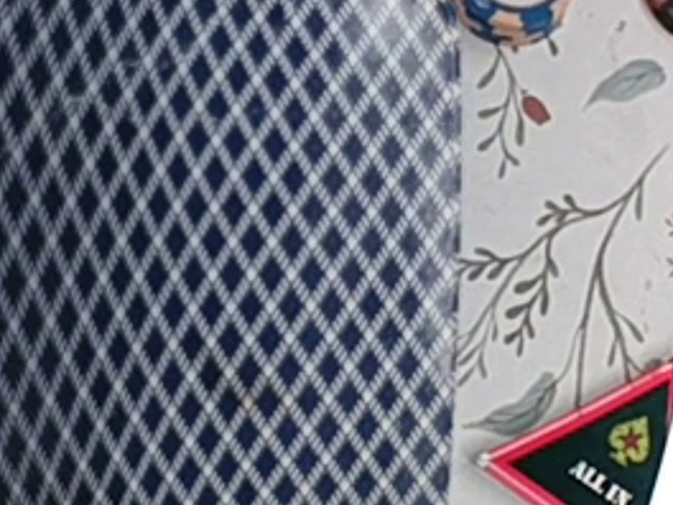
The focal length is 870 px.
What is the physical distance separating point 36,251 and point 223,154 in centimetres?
1.8

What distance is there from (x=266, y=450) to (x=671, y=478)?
0.19 metres

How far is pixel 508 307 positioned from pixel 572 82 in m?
0.07

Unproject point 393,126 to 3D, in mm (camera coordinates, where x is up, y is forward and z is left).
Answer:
(12, 83, -6)

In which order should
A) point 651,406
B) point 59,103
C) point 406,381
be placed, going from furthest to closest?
point 651,406
point 406,381
point 59,103

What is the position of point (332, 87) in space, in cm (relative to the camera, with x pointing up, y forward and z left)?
(1.5, 7.9, 0.0)

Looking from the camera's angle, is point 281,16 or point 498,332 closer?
point 281,16

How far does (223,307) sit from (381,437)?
0.071ft

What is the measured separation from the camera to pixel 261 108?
7.5 cm

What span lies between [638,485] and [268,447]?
182mm

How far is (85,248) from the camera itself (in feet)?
0.22

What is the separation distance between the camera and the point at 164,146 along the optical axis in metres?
0.07

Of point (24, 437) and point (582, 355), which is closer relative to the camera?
point (24, 437)

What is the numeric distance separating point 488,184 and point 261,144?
0.19m

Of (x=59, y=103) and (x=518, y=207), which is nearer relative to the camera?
(x=59, y=103)

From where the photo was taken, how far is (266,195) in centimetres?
7.6

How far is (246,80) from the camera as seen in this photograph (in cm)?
7.4

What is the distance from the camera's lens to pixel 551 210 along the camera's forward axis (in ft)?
0.82

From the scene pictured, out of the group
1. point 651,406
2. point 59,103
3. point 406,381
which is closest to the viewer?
point 59,103

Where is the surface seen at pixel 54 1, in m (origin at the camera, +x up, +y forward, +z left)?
(0.019, 0.063, 0.022)

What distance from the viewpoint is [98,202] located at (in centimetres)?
6.7

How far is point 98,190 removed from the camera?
0.07 meters

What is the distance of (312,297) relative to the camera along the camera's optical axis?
0.08 m
